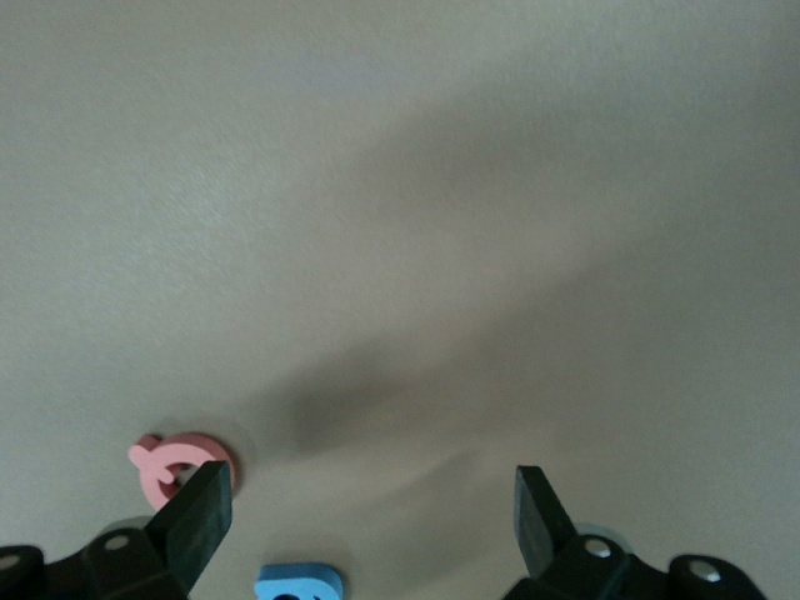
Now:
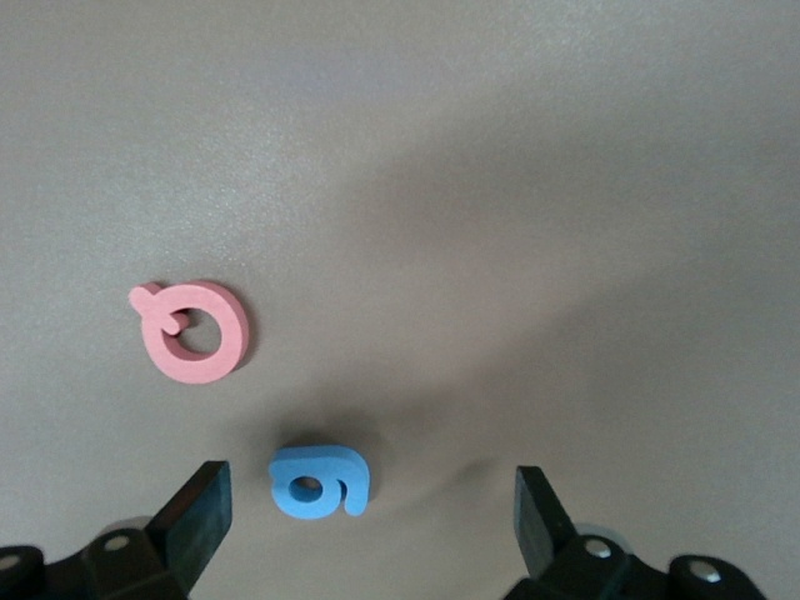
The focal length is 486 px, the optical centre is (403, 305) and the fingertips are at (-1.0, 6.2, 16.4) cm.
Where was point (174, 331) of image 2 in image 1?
[169, 481]
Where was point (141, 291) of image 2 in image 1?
[139, 449]
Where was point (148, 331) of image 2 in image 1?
[146, 482]
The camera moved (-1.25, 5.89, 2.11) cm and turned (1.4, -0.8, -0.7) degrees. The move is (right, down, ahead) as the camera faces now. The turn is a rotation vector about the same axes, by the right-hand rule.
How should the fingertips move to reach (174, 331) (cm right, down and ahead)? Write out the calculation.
In image 1: (169, 481)
Lens distortion: small
Corrected for the turn = (169, 481) rotated by (-1.4, 0.8, 0.7) degrees = (173, 490)
Shift in y = 490 - 331 = 159 px
Pixels from centre = 490 - 305 = 185 px
Depth = (focal length * move down - pixels from centre * move ahead) / shift = (486 * 5.89 - 185 * 2.11) / 159 = (2862.54 - 390.35) / 159 = 2472.19 / 159 = 15.5 cm
Right of the camera = (x - centre x) * depth / focal length = (174 - 403) * 15.5 / 486 = -7.3 cm
Down from the camera = (y - centre y) * depth / focal length = (331 - 305) * 15.5 / 486 = 0.8 cm
From the fingertips = (right, down, depth) - fingertips = (-7.3, 0.8, 15.5) - (-1.0, 6.2, 16.4) = (-6.3, -5.4, -0.9) cm
Is that point where the fingertips would close? no
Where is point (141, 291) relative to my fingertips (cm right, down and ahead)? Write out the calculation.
In image 1: (139, 449)
Lens distortion: small
Corrected for the turn = (139, 449) rotated by (-1.4, 0.8, 0.7) degrees = (144, 458)
Shift in y = 458 - 291 = 167 px
Pixels from centre = 458 - 305 = 153 px
Depth = (focal length * move down - pixels from centre * move ahead) / shift = (486 * 5.89 - 153 * 2.11) / 167 = (2862.54 - 322.83) / 167 = 2539.71 / 167 = 15.2 cm
Right of the camera = (x - centre x) * depth / focal length = (141 - 403) * 15.2 / 486 = -8.2 cm
Down from the camera = (y - centre y) * depth / focal length = (291 - 305) * 15.2 / 486 = -0.4 cm
From the fingertips = (right, down, depth) - fingertips = (-8.2, -0.4, 15.2) - (-1.0, 6.2, 16.4) = (-7.2, -6.6, -1.2) cm
Is that point where the fingertips would close? no
